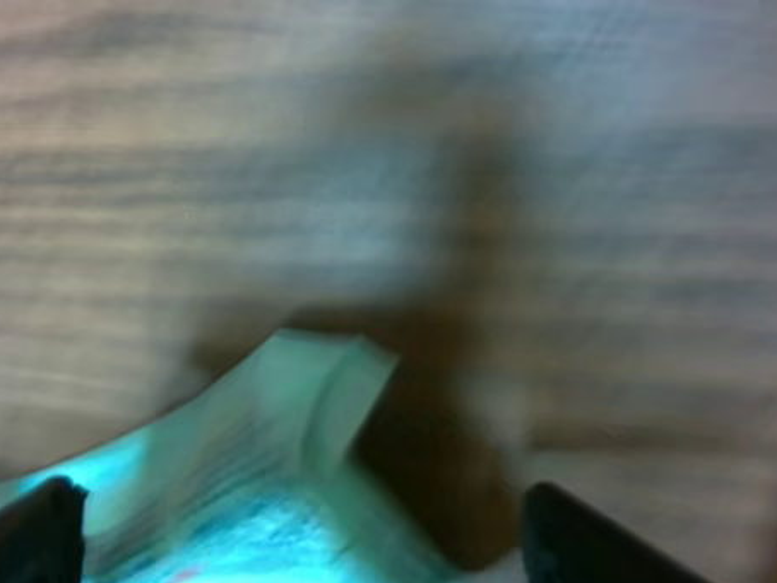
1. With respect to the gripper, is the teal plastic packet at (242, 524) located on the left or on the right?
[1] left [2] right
[1] left
